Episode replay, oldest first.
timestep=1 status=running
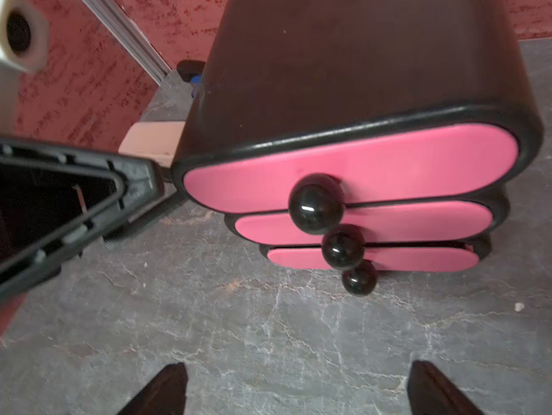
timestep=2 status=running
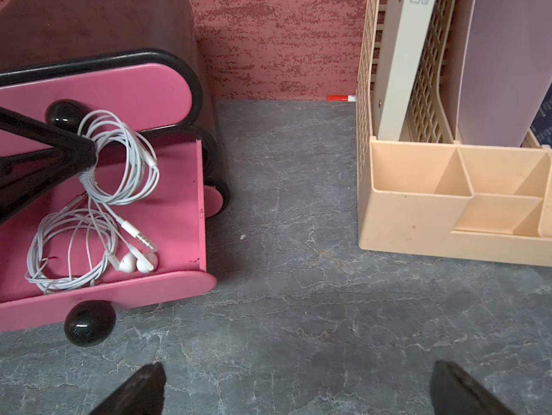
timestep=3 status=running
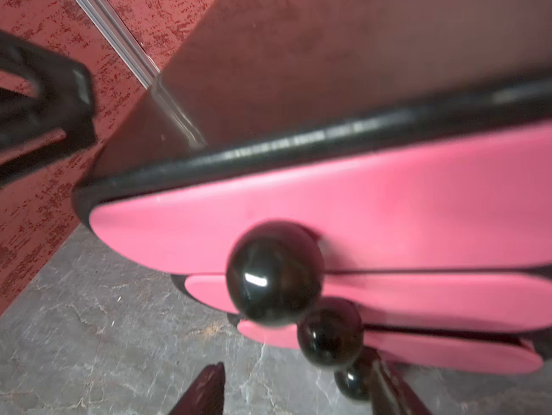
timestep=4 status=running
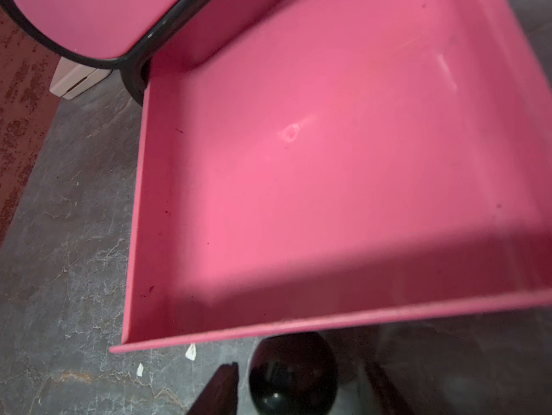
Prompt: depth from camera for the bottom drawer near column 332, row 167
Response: 126 millimetres

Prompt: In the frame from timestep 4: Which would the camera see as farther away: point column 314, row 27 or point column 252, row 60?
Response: point column 252, row 60

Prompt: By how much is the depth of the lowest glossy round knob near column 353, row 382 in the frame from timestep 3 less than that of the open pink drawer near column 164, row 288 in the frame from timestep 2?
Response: 65 millimetres

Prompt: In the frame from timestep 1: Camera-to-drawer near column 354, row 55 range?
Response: 141 millimetres

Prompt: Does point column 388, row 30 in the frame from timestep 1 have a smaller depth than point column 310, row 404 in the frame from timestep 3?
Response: yes

